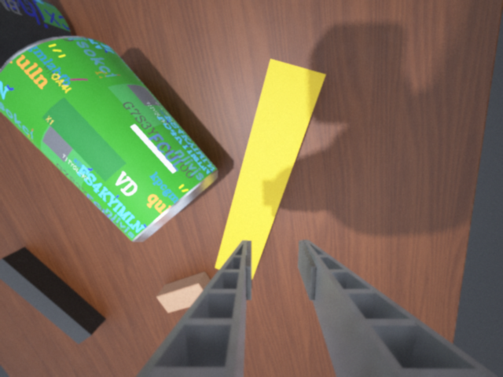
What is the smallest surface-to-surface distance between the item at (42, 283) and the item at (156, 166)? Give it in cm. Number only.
19.2

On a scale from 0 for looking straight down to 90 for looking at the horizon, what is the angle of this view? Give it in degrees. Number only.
22

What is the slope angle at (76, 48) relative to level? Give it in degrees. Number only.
61

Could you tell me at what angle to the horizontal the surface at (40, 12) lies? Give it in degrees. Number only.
90

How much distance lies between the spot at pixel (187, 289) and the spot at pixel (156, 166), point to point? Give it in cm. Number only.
14.2

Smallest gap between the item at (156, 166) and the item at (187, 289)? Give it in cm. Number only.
7.1

